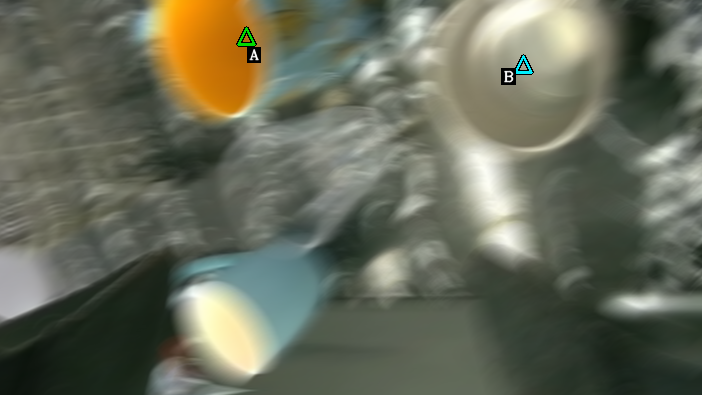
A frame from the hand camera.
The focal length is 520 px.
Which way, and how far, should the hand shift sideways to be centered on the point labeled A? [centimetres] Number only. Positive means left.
5.1
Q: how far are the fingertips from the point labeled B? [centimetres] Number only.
20.9
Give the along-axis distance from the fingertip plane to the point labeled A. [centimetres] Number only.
20.8
